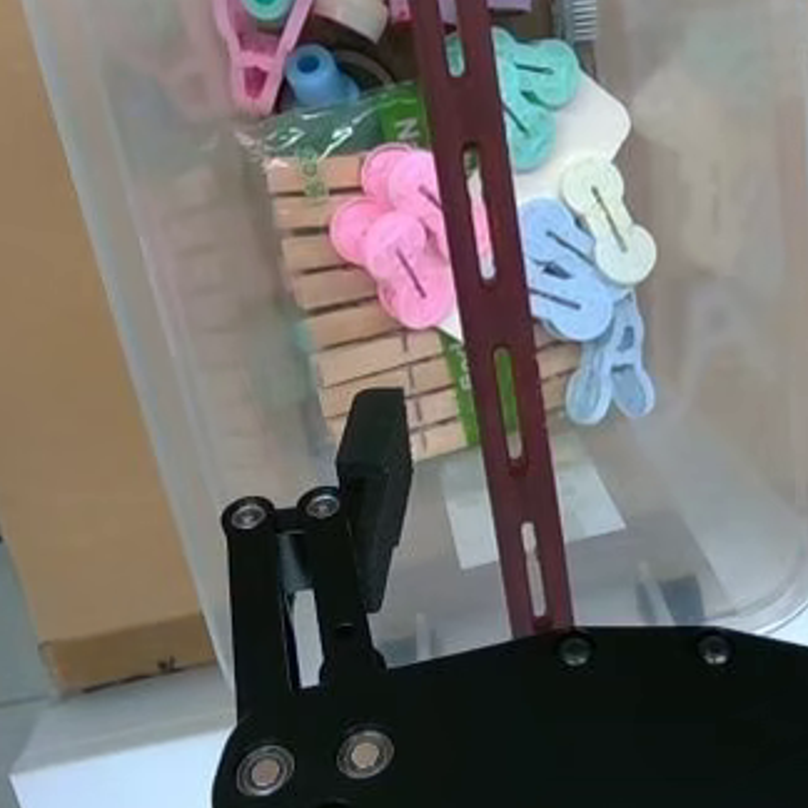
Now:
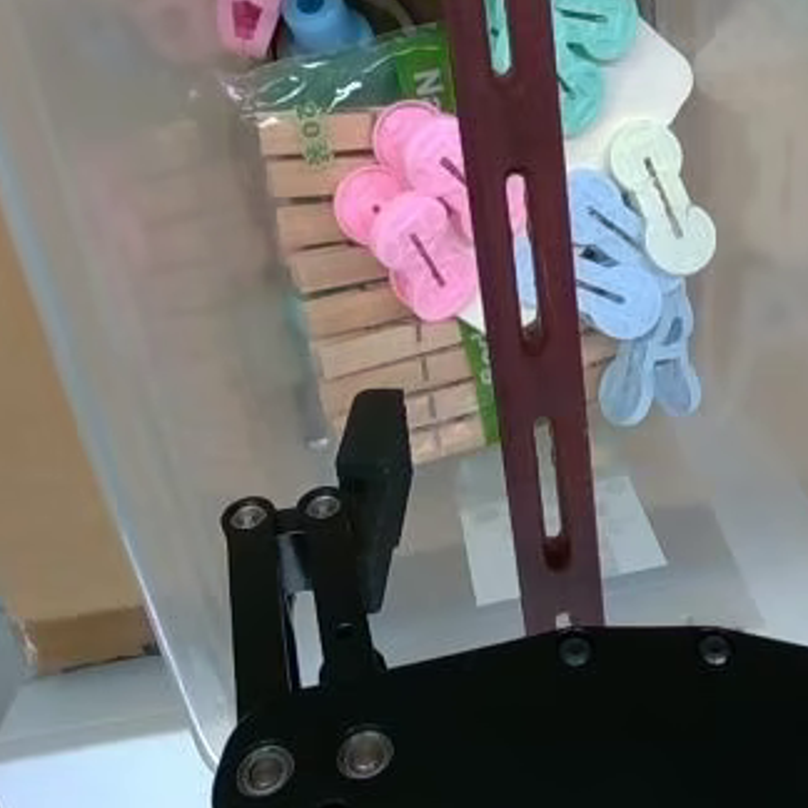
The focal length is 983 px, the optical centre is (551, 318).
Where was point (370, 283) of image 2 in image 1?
[362, 300]
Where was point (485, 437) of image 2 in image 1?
[466, 440]
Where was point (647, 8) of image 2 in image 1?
[588, 65]
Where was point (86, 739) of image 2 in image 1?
[107, 747]
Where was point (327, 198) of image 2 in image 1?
[324, 228]
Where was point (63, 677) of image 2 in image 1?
[85, 697]
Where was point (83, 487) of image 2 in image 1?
[108, 505]
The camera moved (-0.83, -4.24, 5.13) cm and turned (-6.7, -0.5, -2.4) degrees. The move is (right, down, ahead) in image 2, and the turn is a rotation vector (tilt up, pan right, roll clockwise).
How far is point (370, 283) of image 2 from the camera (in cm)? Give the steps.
In image 1: (362, 300)
Lens distortion: small
With the camera's turn undone = (362, 300) rotated by (6.7, 0.5, 2.4) degrees = (372, 177)
Parallax in y = 177 - 283 = -106 px
Pixels from centre = 177 - 318 = -141 px
Depth = (focal length * move down - pixels from centre * move ahead) / parallax = (983 * (-4.24) - (-141) * 5.13) / (-106) = (-4167.92 - (-723.33)) / (-106) = -3444.59 / (-106) = 32.5 cm
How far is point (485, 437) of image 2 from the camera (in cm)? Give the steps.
In image 1: (466, 440)
Lens distortion: small
With the camera's turn undone = (466, 440) rotated by (6.7, 0.5, 2.4) degrees = (473, 321)
Parallax in y = 321 - 437 = -116 px
Pixels from centre = 321 - 318 = 3 px
Depth = (focal length * move down - pixels from centre * move ahead) / parallax = (983 * (-4.24) - 3 * 5.13) / (-116) = (-4167.92 - 15.39) / (-116) = -4183.31 / (-116) = 36.1 cm
